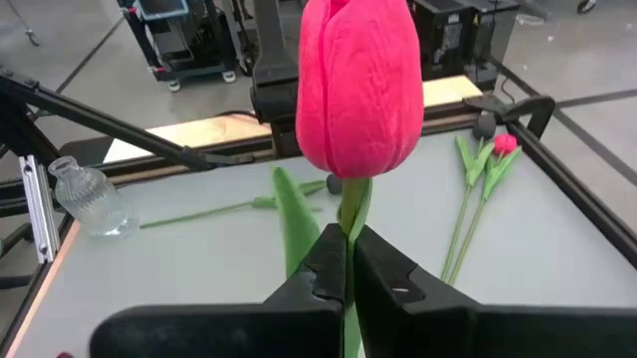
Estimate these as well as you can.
How far into the scene is the spot at (417, 14), counting from the camera? Tell me briefly.

The spot at (417, 14) sits about 78.0 inches away.

How far into the scene is the spot at (487, 76), counting from the camera? Tell me briefly.

The spot at (487, 76) sits about 81.5 inches away.

How far into the scene is the spot at (509, 247), counting from the camera? Tell me briefly.

The spot at (509, 247) sits about 15.5 inches away.

How far into the scene is the spot at (202, 181), counting from the camera? Tell me briefly.

The spot at (202, 181) sits about 20.3 inches away.

How far into the scene is the spot at (399, 79), counting from the camera? Tell me briefly.

The spot at (399, 79) sits about 3.2 inches away.

How far into the scene is the spot at (603, 97), counting from the camera? Tell me briefly.

The spot at (603, 97) sits about 76.9 inches away.

